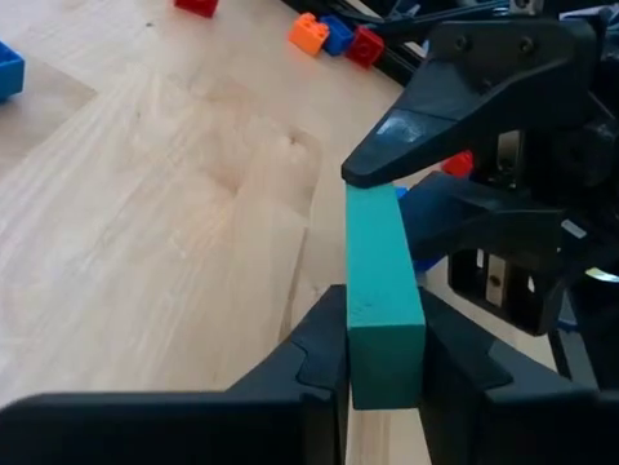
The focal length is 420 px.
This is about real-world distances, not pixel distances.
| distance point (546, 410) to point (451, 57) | 139 mm |
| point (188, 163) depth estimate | 247 mm |
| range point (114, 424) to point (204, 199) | 208 mm |
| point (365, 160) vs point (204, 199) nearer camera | point (365, 160) |
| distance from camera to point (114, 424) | 36 mm |
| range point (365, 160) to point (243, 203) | 136 mm |
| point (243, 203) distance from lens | 250 mm |
